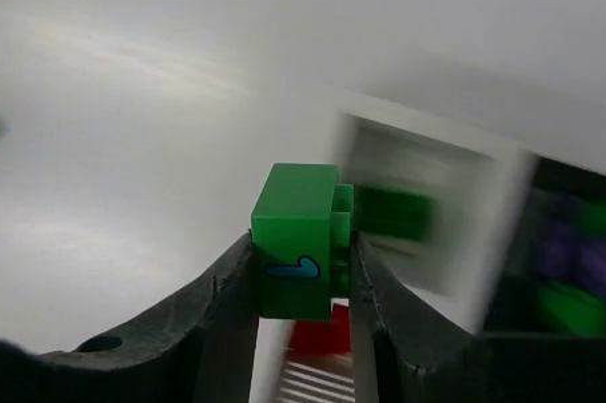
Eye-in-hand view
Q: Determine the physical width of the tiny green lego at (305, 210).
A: 2.4 cm.
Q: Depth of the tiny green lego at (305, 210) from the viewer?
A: 13.6 cm.
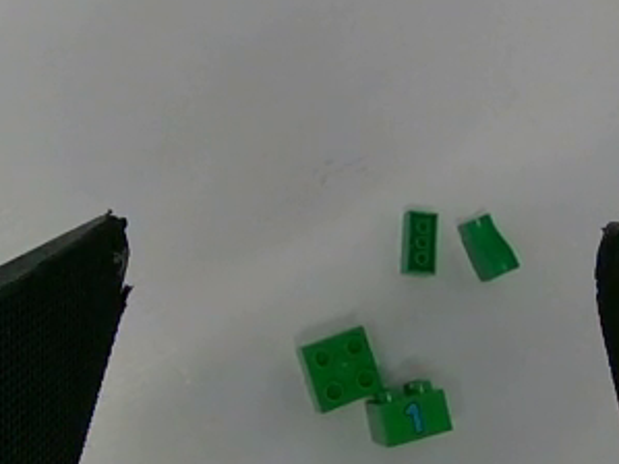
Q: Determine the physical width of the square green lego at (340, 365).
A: 3.2 cm.
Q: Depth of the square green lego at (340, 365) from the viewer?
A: 37.7 cm.
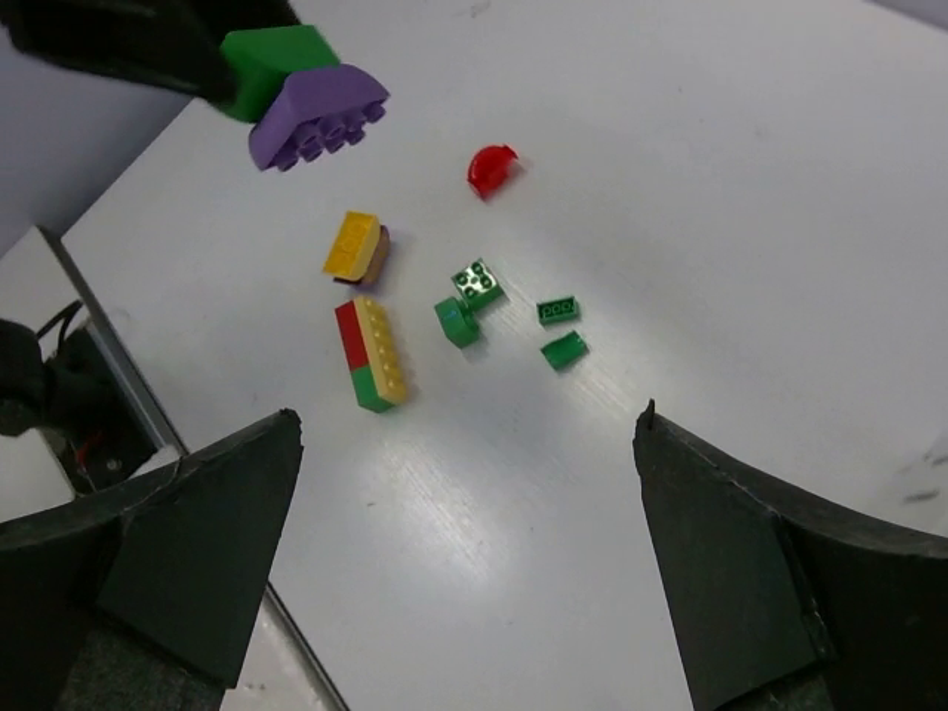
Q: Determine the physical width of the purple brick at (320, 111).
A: 3.3 cm.
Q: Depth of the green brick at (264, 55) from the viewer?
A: 21.1 cm.
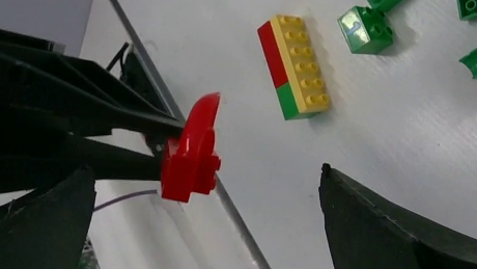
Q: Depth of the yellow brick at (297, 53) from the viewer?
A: 36.9 cm.
